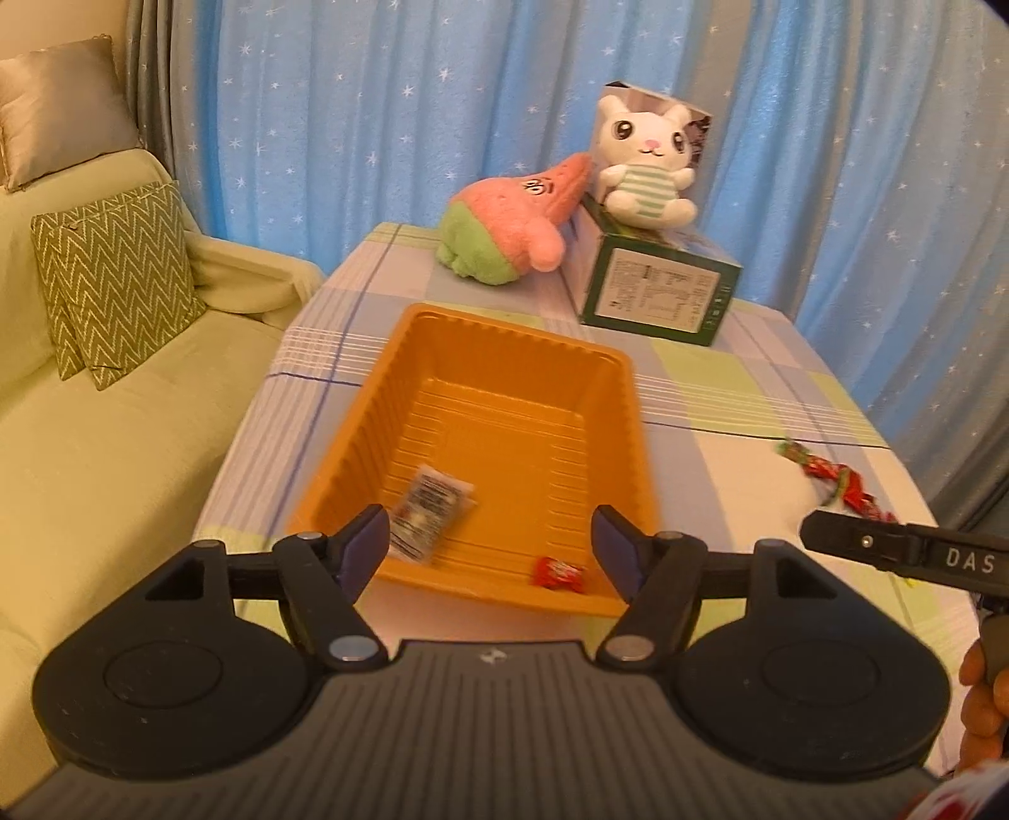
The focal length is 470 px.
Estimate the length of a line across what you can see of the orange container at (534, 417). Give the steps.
True size ≈ 21.7 cm
Opposite edges: (342, 425), (654, 500)
Size in the image = √((654 - 342)² + (500 - 425)²) = 321 px
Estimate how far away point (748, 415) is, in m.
0.515
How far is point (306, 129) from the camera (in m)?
0.937
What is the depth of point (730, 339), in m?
0.664
